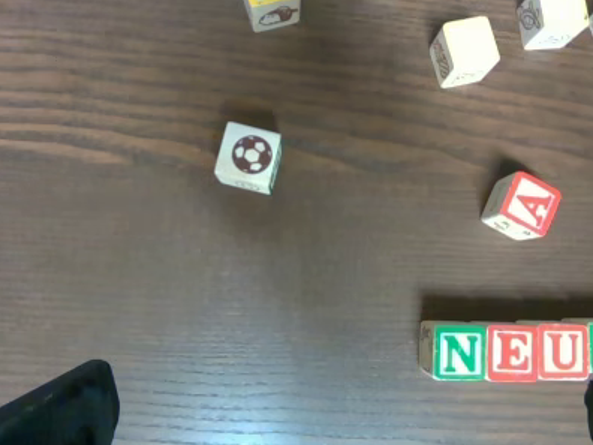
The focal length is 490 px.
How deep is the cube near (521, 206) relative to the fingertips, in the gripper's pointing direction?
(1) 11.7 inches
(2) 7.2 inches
(2) 7.2 inches
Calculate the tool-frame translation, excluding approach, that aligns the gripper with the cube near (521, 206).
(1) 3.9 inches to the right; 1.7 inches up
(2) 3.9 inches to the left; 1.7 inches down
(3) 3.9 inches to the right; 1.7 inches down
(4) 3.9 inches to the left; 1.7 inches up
(3) 3.9 inches to the right; 1.7 inches down
